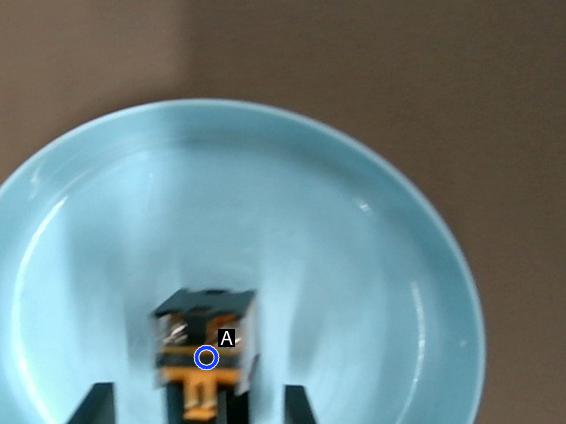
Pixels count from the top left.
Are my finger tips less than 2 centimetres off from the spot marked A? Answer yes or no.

No

